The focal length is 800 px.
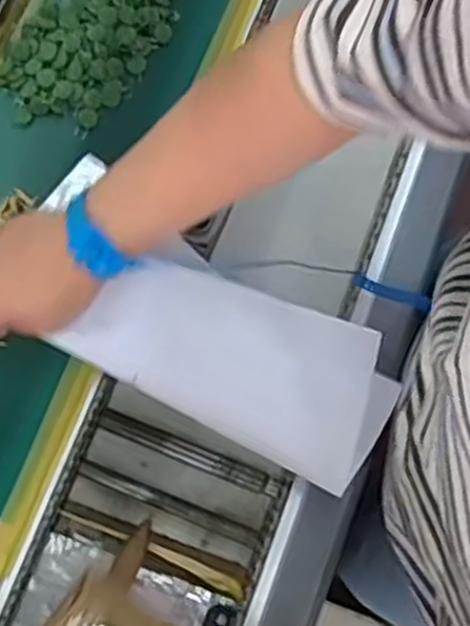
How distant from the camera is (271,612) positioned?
0.587 m

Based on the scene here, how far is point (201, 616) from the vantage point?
2.166 ft

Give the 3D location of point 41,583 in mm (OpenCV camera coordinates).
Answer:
(-158, 219, 649)

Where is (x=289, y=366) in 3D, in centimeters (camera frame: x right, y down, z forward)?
(3.5, 3.5, 54.3)

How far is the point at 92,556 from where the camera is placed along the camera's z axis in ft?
2.181

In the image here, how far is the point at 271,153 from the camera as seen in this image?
0.452 m

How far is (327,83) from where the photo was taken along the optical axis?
1.265ft

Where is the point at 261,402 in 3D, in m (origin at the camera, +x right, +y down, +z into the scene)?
(0.016, 0.059, 0.540)

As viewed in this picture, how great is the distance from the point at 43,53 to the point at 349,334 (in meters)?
0.347

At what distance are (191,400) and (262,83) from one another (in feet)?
0.713

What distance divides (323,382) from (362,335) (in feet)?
0.134

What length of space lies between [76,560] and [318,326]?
294mm

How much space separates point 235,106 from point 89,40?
0.895ft

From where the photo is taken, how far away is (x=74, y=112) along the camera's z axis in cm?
65.6

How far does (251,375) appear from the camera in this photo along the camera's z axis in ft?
1.778

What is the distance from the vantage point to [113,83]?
66.3cm

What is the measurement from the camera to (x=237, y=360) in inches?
21.38
